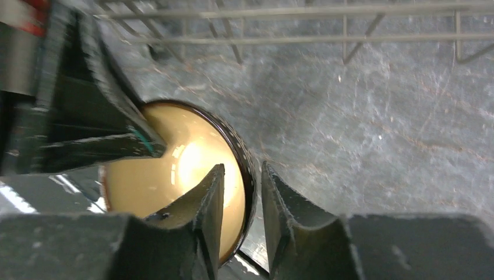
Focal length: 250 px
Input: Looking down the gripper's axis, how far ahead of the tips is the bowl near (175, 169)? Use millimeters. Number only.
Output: 22
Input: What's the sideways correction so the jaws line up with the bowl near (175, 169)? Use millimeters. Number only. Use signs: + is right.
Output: -52
